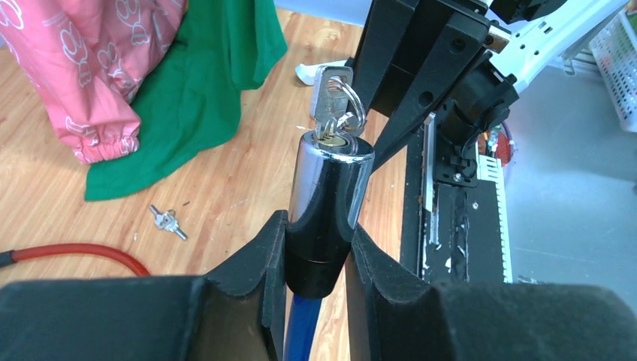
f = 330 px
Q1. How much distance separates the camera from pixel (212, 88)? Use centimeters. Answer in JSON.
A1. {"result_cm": 50.4}

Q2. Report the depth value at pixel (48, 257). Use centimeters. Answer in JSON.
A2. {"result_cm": 39.7}

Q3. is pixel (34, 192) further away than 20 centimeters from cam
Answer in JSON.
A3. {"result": true}

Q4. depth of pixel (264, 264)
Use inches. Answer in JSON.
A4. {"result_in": 3.6}

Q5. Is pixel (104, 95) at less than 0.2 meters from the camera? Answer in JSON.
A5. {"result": false}

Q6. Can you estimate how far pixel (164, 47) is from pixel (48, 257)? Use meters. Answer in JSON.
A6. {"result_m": 0.350}

